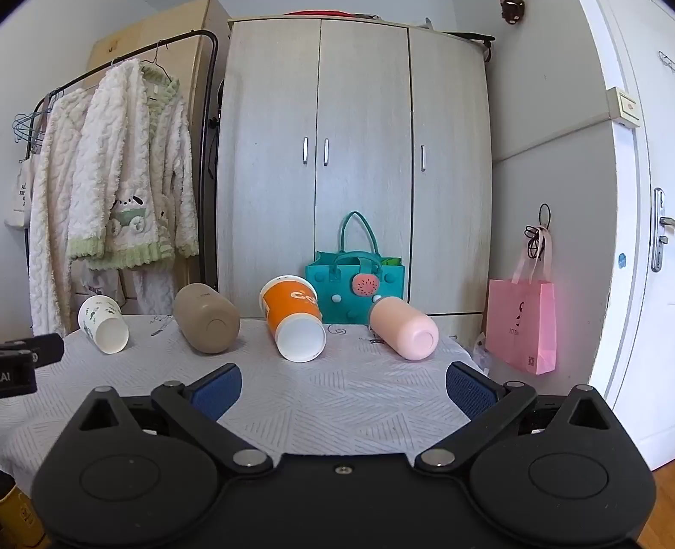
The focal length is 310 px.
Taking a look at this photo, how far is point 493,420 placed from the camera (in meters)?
0.07

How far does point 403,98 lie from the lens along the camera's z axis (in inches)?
41.75

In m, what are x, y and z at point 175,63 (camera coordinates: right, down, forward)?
(-0.692, -0.918, 1.019)

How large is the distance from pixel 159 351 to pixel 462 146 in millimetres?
1205

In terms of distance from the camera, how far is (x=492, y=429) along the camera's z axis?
2.48 inches

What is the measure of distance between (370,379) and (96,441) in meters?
0.31

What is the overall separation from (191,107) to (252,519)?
1.38 m

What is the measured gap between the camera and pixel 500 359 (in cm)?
93.9

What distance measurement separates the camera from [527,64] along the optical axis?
80.7cm

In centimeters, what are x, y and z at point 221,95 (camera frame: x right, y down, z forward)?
(-43.6, -68.3, 101.4)

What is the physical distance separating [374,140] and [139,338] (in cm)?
98.5

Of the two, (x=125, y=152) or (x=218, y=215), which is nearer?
(x=125, y=152)

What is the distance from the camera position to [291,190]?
1078 mm

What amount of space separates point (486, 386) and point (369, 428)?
18.0cm

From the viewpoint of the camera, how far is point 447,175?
112.5 centimetres

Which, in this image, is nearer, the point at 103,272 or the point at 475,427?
the point at 475,427

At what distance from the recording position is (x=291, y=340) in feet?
1.19

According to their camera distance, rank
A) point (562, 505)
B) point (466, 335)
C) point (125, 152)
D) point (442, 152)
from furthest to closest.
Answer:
point (466, 335)
point (442, 152)
point (125, 152)
point (562, 505)

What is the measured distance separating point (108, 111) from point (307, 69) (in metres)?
0.72

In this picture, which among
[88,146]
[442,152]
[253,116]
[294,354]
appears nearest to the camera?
[294,354]

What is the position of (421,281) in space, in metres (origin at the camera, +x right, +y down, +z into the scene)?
(0.314, 0.025, 1.175)

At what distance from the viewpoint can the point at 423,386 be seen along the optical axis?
316 millimetres

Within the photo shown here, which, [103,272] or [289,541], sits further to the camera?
[103,272]
